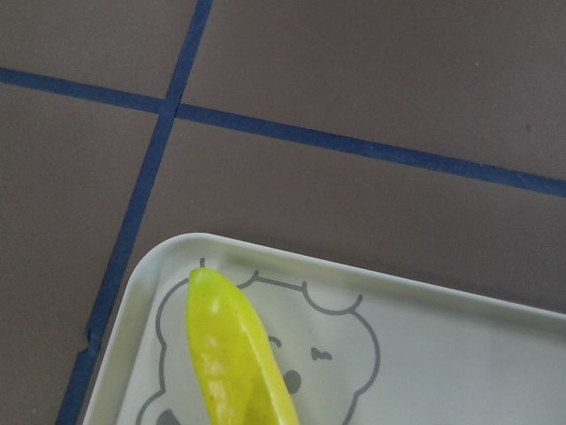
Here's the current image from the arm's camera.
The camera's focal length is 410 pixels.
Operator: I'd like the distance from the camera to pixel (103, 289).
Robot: Roughly 8.5 in
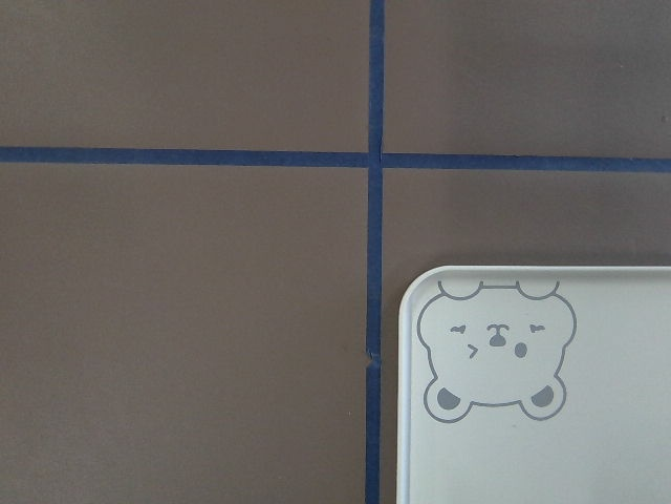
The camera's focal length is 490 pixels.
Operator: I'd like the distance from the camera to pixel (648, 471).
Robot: Roughly 13.9 in
